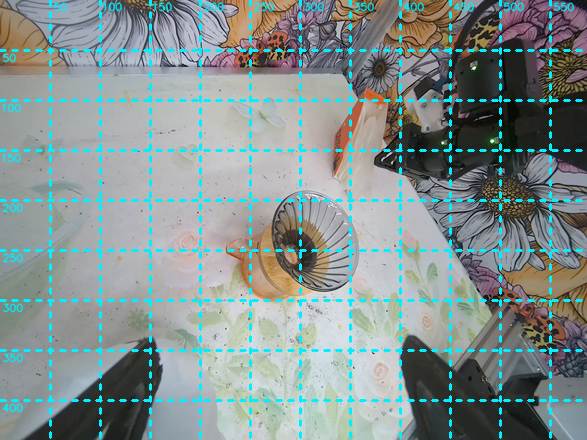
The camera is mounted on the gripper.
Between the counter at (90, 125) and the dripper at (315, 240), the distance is 15.2 inches.
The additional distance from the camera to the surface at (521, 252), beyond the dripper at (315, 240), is 10.0 inches.
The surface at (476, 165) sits 13.2 inches from the camera.
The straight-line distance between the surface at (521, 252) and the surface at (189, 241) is 27.8 inches.
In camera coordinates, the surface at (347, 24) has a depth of 25.2 inches.
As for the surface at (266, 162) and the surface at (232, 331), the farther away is the surface at (266, 162).
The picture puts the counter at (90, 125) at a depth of 14.6 inches.
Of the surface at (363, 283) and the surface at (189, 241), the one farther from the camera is the surface at (363, 283).
